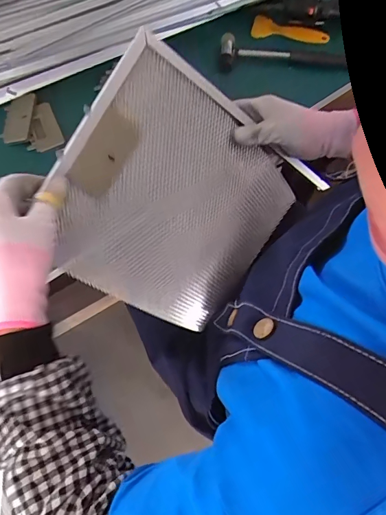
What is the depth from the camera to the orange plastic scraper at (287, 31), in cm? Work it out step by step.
Opposite edges: (251, 28), (329, 35)
True span across the line of sight ≈ 12.4 cm
Span in pixels = √((329 - 251)² + (35 - 28)²) = 78 px
Focal length ≈ 390 px
Depth = focal length · true span / span in pixels = 390 · 12.4 / 78 = 62.0 cm
